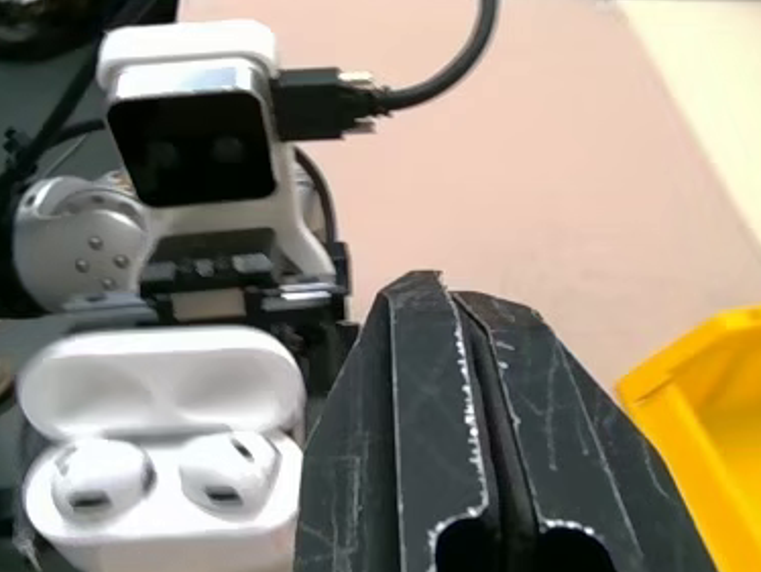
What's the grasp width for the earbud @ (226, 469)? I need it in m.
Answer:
0.019 m.
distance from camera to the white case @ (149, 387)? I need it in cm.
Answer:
17.1 cm.
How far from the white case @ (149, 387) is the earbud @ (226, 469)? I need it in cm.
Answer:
3.0 cm.
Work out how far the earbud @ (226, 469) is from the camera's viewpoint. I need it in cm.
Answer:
15.2 cm.
